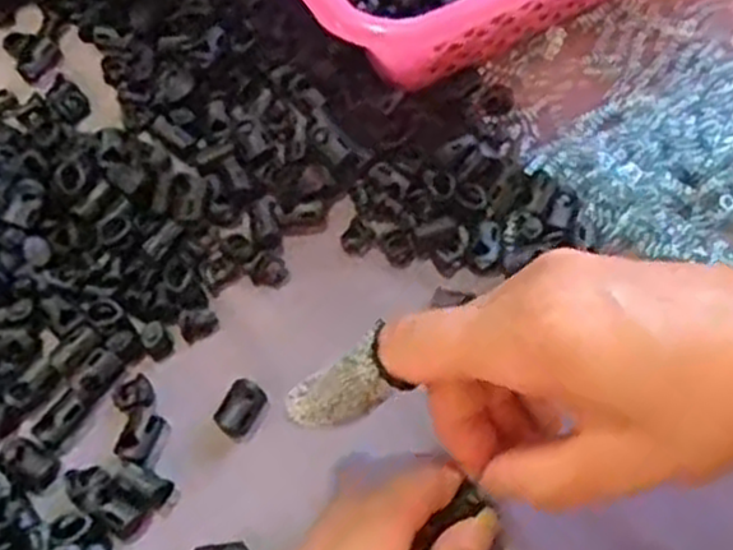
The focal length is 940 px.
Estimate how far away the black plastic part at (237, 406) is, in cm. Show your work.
Opposite edges: (256, 383), (225, 435)
Real size ≈ 2.3 cm
Size in the image = √((256 - 225)² + (435 - 383)²) = 61 px
Distance from the camera = focal length · real size / size in the image = 940 · 2.3 / 61 = 35.4 cm
